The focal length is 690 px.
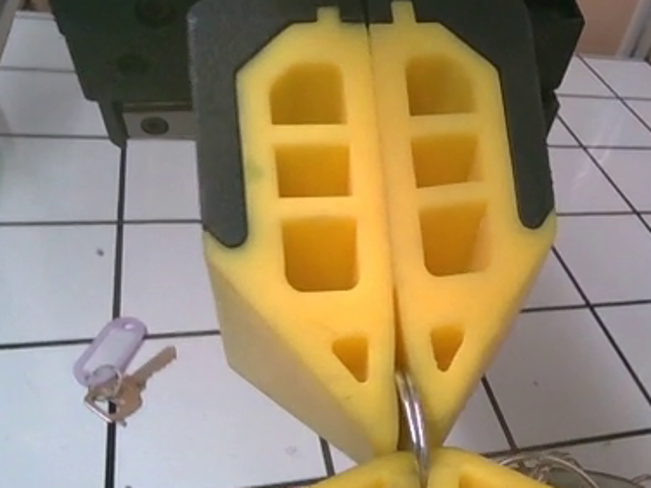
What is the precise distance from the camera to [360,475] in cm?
8.2

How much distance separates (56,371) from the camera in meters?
0.364

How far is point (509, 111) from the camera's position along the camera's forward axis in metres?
0.103

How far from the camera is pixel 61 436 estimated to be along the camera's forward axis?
33.6 cm

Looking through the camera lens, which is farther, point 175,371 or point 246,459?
point 175,371

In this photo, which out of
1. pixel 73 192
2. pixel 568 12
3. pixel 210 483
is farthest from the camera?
pixel 73 192

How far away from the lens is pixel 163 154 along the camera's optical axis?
0.519 meters

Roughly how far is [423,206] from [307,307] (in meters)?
0.022

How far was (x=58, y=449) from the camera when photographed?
331 millimetres

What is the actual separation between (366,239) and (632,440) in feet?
1.111

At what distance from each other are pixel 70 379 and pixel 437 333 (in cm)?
30.7

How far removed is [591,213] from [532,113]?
0.468m

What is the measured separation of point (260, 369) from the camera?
0.105 meters

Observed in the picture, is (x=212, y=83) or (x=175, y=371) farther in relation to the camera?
(x=175, y=371)

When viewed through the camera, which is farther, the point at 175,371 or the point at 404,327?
the point at 175,371

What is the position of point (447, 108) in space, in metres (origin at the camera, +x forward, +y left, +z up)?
(0.110, -0.020, 0.022)

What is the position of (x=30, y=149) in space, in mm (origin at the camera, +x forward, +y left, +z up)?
(503, 204, 66)

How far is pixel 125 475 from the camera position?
0.325 metres

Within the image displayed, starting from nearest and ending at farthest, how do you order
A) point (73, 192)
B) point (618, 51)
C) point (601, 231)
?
point (73, 192) < point (601, 231) < point (618, 51)

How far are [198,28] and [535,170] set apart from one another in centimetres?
5.5

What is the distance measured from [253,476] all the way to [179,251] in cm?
16.4

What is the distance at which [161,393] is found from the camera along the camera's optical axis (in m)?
0.360

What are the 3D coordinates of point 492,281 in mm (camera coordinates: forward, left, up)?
(97, -24, -5)
